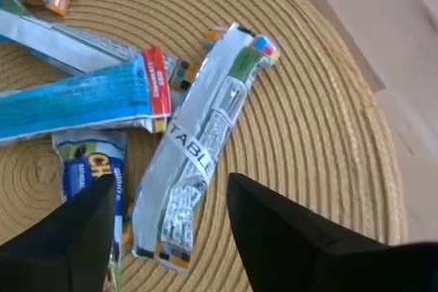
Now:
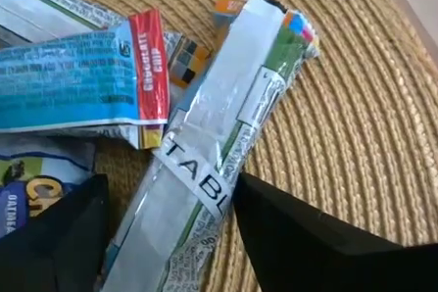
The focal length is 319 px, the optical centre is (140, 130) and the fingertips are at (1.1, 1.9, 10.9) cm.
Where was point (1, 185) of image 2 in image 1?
[74, 159]
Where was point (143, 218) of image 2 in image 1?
[155, 169]
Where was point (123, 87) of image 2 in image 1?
[141, 96]
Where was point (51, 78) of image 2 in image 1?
[98, 94]
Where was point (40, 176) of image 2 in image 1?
[96, 153]
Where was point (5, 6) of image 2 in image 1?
[66, 51]
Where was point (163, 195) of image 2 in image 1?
[167, 155]
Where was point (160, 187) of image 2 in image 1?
[165, 151]
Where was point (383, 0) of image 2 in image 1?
[320, 21]
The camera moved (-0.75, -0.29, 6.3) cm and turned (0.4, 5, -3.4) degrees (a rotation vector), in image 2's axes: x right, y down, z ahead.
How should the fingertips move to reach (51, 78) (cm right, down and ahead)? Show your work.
Same point in image 1: (98, 94)
Lens distortion: small
With the camera's turn undone = (98, 94) rotated by (-0.4, -5, 3.4) degrees = (72, 92)
Parallax in x = 72 - 51 = 21 px
Pixels from centre = 72 - 140 = -68 px
Depth = (focal length * move right - pixels from centre * move ahead) / parallax = (319 * (-0.75) - (-68) * 6.3) / 21 = (-239.25 - (-428.4)) / 21 = 189.15 / 21 = 9.0 cm
Right of the camera = (x - centre x) * depth / focal length = (51 - 140) * 9.0 / 319 = -2.5 cm
Down from the camera = (y - centre y) * depth / focal length = (78 - 130) * 9.0 / 319 = -1.5 cm
From the fingertips = (right, down, depth) - fingertips = (-2.5, -1.5, 9.0) - (1.1, 1.9, 10.9) = (-3.6, -3.4, -1.9) cm
Between the fingers? no
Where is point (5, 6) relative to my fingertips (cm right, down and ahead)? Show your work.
Same point in image 1: (66, 51)
Lens distortion: small
With the camera's turn undone = (66, 51) rotated by (-0.4, -5, 3.4) degrees = (41, 46)
Parallax in y = 46 - 6 = 40 px
Pixels from centre = 46 - 130 = -84 px
Depth = (focal length * move down - pixels from centre * move ahead) / parallax = (319 * (-0.29) - (-84) * 6.3) / 40 = (-92.51 - (-529.2)) / 40 = 436.69 / 40 = 10.9 cm
Right of the camera = (x - centre x) * depth / focal length = (5 - 140) * 10.9 / 319 = -4.6 cm
Down from the camera = (y - centre y) * depth / focal length = (6 - 130) * 10.9 / 319 = -4.2 cm
From the fingertips = (right, down, depth) - fingertips = (-4.6, -4.2, 10.9) - (1.1, 1.9, 10.9) = (-5.7, -6.1, 0.0) cm
Between the fingers? no
